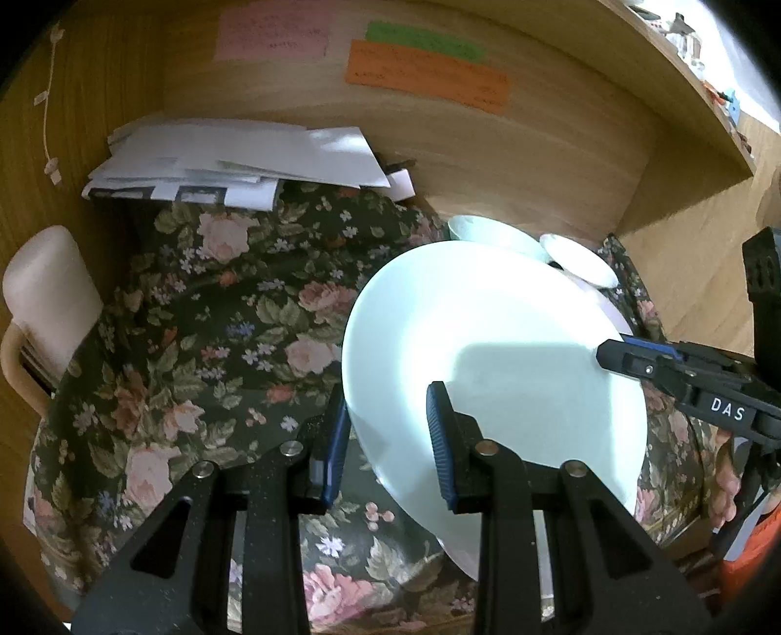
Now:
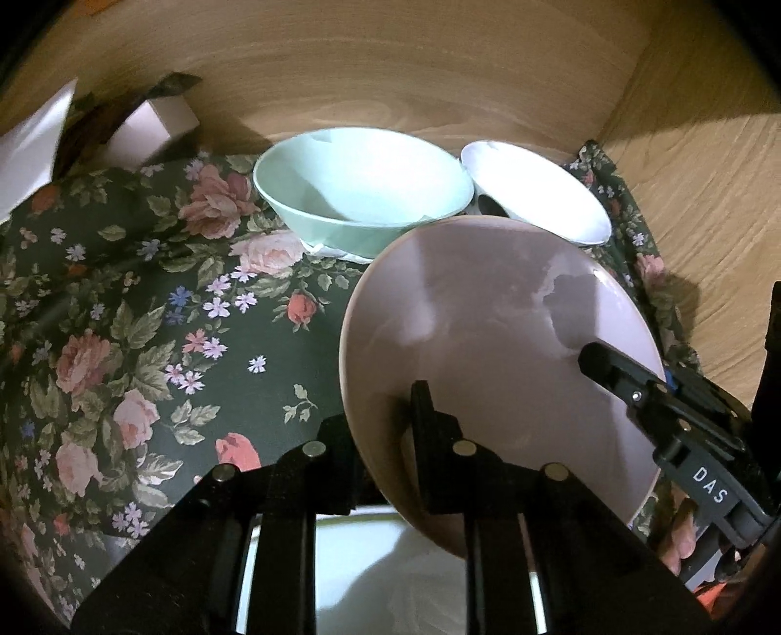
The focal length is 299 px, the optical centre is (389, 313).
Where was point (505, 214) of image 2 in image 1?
[563, 269]
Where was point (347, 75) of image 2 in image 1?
[486, 187]
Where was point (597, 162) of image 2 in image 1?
[614, 248]
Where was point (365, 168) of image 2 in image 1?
[489, 242]
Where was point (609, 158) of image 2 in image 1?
[622, 244]
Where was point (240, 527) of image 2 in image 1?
on the gripper
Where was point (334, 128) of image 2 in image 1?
[474, 216]
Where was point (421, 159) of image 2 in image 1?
[520, 241]
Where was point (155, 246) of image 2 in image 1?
[383, 251]
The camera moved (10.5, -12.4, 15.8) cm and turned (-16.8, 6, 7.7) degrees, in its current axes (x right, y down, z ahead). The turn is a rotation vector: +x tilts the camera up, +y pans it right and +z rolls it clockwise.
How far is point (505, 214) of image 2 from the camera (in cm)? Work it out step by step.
Match in image 1: (563, 269)
Lens distortion: too large to triangulate
Estimated depth ≈ 18.7 cm
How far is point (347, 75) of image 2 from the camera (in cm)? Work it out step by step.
Match in image 1: (486, 187)
Lens distortion: too large to triangulate
Estimated depth ≈ 18.0 cm
